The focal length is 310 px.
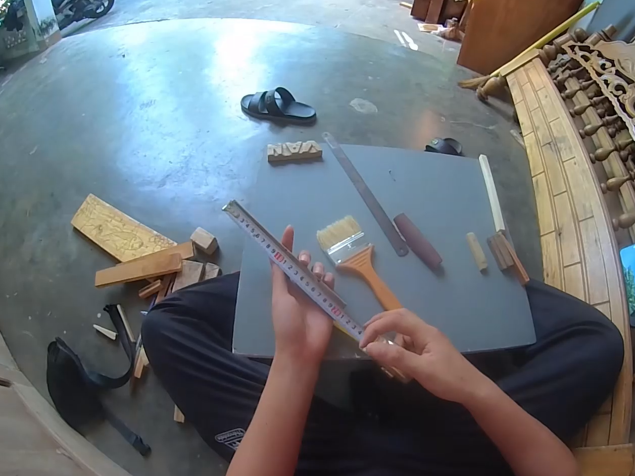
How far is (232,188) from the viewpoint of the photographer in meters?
0.808

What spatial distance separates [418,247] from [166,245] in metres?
0.567

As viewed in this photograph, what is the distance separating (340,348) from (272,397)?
0.111 meters

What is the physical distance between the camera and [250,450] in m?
0.304

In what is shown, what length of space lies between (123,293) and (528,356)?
82.8 centimetres

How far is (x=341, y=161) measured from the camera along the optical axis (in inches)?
22.03

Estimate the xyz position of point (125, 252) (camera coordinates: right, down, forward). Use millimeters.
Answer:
(-476, 29, 664)

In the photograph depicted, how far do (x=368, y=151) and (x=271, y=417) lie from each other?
486 millimetres

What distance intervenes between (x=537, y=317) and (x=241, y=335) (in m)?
0.462

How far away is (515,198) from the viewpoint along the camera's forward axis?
0.868 m

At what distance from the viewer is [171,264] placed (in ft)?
2.081

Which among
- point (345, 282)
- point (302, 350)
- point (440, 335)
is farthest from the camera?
point (345, 282)

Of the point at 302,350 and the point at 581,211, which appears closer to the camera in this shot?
the point at 302,350

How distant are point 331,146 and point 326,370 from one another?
1.411 feet

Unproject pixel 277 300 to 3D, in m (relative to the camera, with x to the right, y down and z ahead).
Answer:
(-0.049, 0.074, 0.365)

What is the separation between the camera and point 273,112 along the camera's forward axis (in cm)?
94.8

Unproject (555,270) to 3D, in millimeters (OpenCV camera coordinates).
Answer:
(486, 60, 501)

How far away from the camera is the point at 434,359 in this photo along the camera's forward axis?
29.1cm

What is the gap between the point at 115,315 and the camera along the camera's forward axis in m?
0.597

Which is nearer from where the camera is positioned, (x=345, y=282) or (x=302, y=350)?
(x=302, y=350)

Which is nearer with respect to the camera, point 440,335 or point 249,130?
point 440,335

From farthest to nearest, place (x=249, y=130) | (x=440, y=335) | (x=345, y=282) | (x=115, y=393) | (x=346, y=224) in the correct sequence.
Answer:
(x=249, y=130)
(x=115, y=393)
(x=346, y=224)
(x=345, y=282)
(x=440, y=335)

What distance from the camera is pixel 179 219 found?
75.1 centimetres
